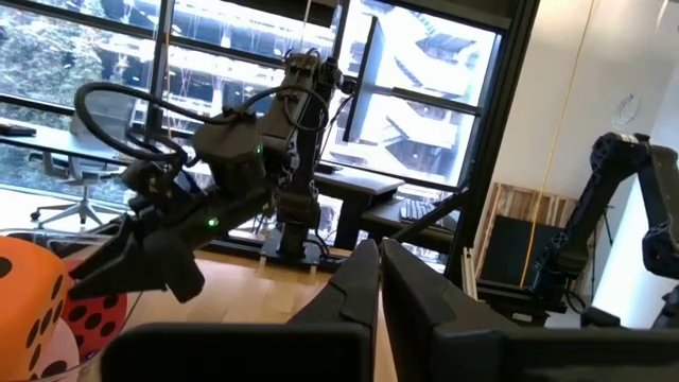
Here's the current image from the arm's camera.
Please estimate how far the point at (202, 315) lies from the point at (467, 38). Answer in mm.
2519 mm
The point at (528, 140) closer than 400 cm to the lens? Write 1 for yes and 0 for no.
1
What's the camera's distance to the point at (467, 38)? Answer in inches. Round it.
94 in
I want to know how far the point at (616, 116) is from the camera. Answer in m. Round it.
2.40 m
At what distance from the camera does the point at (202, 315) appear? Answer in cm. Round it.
50 cm
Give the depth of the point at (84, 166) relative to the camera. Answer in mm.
2258 mm
